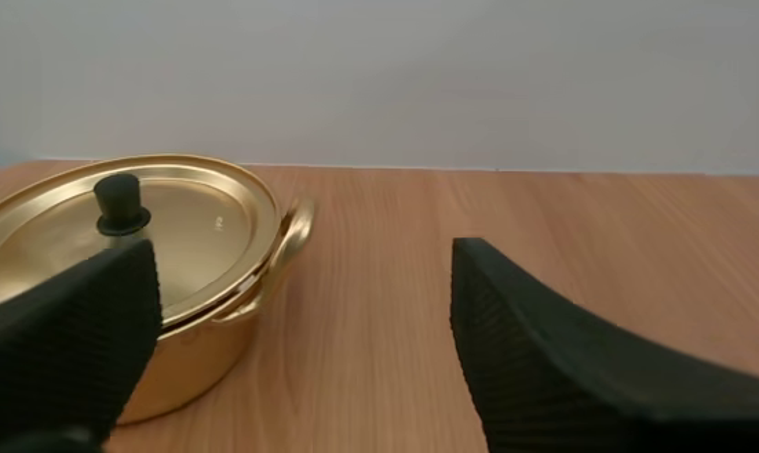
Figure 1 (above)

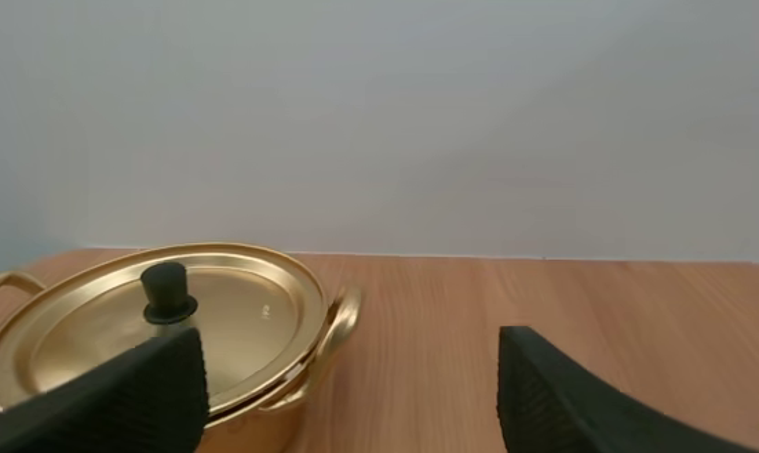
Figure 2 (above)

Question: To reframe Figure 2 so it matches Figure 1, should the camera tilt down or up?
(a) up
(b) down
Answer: (b) down

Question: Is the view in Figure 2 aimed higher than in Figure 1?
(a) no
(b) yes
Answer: (b) yes

